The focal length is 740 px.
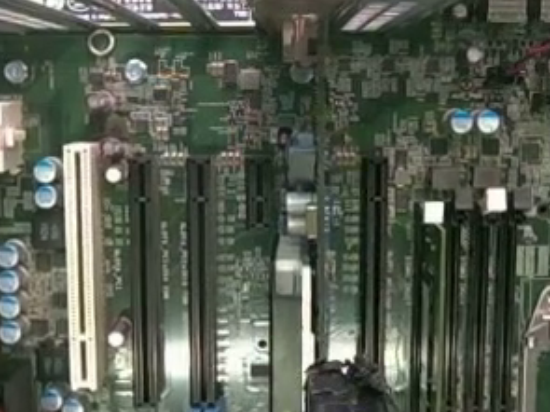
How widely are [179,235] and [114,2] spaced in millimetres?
101

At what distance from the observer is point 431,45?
0.838 ft

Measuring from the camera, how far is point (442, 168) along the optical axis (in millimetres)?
260

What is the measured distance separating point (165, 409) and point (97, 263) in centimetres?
6.0

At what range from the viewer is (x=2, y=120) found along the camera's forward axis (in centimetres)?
24.1

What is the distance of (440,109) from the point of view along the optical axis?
259 mm

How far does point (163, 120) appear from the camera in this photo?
10.25 inches

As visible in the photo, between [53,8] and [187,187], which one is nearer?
[53,8]

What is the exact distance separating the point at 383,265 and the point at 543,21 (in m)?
0.101

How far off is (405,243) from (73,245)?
0.382 feet

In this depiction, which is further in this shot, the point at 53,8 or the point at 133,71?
the point at 133,71

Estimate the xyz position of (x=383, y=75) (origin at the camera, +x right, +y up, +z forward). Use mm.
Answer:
(38, 46, 257)

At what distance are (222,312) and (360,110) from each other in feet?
0.289

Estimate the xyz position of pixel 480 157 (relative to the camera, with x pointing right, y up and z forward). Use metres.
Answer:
(0.074, 0.018, 0.261)

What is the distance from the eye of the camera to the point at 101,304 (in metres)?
0.266

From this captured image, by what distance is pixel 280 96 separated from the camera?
0.259m

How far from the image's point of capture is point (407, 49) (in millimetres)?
256

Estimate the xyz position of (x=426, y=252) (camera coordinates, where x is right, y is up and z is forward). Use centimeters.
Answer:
(5.4, -1.6, 26.1)

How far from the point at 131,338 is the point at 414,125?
0.418ft

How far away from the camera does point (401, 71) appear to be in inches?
10.13

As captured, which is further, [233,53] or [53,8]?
[233,53]
